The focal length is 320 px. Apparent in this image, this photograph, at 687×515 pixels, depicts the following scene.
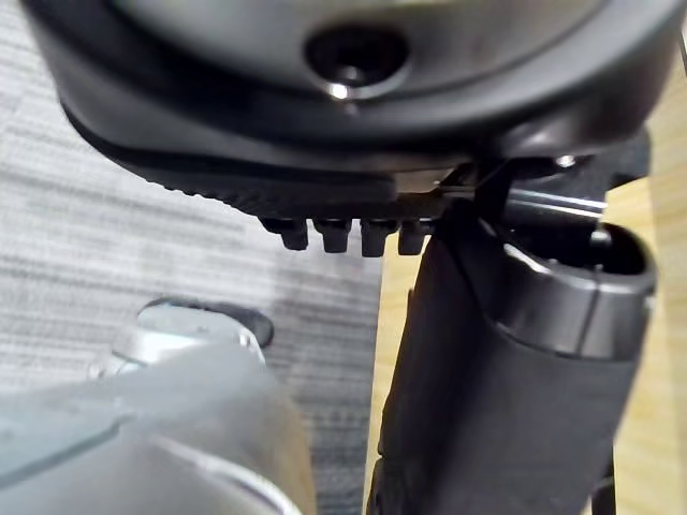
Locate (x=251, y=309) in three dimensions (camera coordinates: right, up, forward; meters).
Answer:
(-0.185, -0.060, 0.563)

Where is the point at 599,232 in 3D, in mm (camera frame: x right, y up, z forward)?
(40, 7, 52)

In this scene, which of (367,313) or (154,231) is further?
(367,313)

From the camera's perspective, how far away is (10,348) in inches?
17.54

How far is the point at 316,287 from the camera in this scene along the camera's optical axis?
0.61 metres

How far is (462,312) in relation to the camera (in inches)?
2.16

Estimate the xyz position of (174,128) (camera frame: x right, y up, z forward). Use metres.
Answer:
(-0.028, 0.023, 0.049)

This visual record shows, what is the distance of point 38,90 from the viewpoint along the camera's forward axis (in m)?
0.49

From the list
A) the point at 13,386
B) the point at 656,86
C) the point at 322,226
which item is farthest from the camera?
the point at 13,386

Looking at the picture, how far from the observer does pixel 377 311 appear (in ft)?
2.14

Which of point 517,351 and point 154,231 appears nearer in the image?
point 517,351

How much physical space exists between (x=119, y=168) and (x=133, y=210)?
0.07 metres

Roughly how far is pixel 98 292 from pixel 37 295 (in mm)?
77

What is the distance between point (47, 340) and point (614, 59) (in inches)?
25.72

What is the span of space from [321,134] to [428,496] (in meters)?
0.07

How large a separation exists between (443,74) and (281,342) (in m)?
0.57

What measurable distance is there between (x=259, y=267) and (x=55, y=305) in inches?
11.67

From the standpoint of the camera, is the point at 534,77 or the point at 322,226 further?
the point at 322,226

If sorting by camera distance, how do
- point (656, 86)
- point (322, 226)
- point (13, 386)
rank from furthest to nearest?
point (13, 386) > point (322, 226) > point (656, 86)

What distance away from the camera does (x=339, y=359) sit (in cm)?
61.2

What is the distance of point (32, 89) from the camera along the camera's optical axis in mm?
489

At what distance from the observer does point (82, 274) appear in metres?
0.48

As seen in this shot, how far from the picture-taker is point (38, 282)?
466 mm
